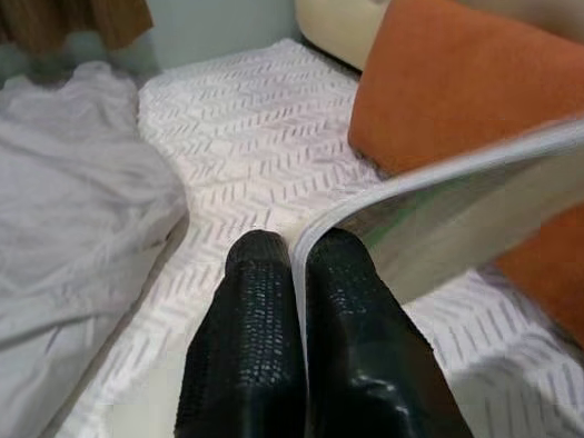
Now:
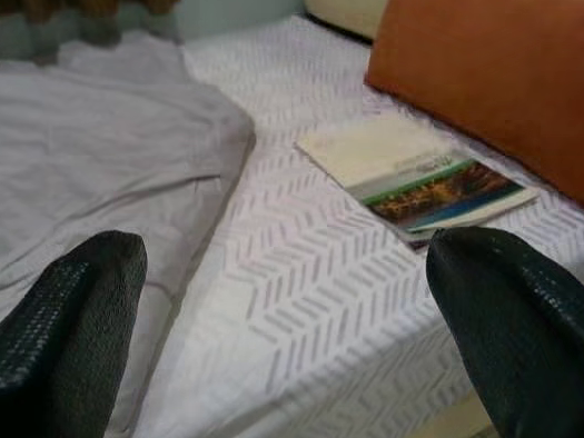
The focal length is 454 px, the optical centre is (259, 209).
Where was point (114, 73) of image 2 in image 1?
[45, 124]
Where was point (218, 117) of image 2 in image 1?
[139, 200]
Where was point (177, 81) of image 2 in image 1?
[113, 139]
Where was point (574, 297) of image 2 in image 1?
on the gripper
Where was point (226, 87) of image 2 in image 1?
[176, 143]
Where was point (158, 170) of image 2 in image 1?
[13, 305]
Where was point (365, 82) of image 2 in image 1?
[347, 143]
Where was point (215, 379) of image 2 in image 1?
out of view
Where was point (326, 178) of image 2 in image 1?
hidden
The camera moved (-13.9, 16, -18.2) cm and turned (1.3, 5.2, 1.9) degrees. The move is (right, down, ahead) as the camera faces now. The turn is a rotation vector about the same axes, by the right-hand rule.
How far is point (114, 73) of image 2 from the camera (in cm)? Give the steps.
Match in image 1: (45, 124)
Lens distortion: small
With the camera's turn undone = (45, 124) rotated by (-1.3, -5.2, -1.9) degrees = (-9, 139)
Shift in x = -9 - 114 = -123 px
Pixels from centre = -9 - 259 = -268 px
Depth = (focal length * move right - pixels from centre * move ahead) / shift = (454 * (-13.9) - (-268) * (-18.2)) / (-123) = (-6310.6 - 4877.6) / (-123) = -11188.2 / (-123) = 91.0 cm
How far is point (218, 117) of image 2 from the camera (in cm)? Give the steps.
Match in image 1: (139, 200)
Lens distortion: small
With the camera's turn undone = (139, 200) rotated by (-1.3, -5.2, -1.9) degrees = (94, 215)
Shift in x = 94 - 218 = -124 px
Pixels from centre = 94 - 259 = -165 px
Depth = (focal length * move right - pixels from centre * move ahead) / shift = (454 * (-13.9) - (-165) * (-18.2)) / (-124) = (-6310.6 - 3003) / (-124) = -9313.6 / (-124) = 75.1 cm
